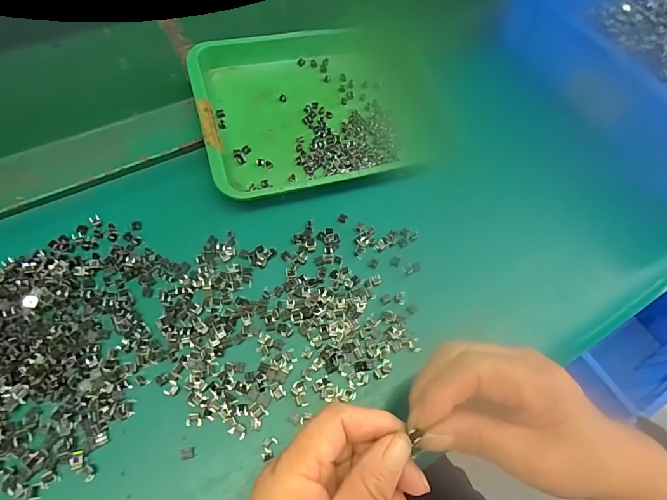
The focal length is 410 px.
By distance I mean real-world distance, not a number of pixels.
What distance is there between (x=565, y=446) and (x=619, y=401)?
76.8 centimetres

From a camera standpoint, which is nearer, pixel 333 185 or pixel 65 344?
pixel 65 344

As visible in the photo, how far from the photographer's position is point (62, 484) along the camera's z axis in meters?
0.234

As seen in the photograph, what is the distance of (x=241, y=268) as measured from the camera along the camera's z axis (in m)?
0.306

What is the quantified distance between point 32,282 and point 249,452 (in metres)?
0.187

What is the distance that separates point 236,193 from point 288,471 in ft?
0.668

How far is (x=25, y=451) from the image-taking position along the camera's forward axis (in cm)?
23.7

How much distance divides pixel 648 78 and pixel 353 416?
465 millimetres

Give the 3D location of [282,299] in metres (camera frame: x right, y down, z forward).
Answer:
(-0.037, 0.036, 0.296)

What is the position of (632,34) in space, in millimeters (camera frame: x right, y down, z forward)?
(325, -234, 446)

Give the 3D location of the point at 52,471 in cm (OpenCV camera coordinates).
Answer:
(-16.1, 12.7, 23.5)

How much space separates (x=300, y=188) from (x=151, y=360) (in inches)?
6.43

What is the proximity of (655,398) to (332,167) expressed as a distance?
2.762 ft

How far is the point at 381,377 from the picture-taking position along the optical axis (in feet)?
0.903

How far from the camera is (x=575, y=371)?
0.836 metres

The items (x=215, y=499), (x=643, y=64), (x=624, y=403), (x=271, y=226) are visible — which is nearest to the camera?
(x=215, y=499)

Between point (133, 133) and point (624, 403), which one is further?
point (624, 403)

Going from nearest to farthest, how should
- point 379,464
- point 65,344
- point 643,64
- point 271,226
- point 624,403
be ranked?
point 379,464 → point 65,344 → point 271,226 → point 643,64 → point 624,403

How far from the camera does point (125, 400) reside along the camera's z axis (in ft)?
0.843

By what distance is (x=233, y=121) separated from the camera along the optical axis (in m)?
0.364

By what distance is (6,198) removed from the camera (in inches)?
12.40

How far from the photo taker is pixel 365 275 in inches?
12.28

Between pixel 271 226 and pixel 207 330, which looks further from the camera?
pixel 271 226
